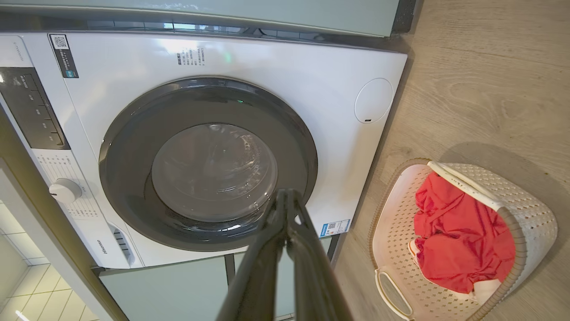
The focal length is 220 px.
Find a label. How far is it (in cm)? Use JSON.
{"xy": [60, 43], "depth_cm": 34.8}
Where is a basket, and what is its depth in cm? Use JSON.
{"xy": [432, 303], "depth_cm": 42.4}
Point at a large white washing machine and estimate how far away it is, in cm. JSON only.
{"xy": [173, 124], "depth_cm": 43.2}
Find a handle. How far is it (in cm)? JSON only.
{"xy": [454, 176], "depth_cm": 31.4}
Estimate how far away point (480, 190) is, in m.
0.290
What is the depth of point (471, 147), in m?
0.425
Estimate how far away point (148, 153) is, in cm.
45.7
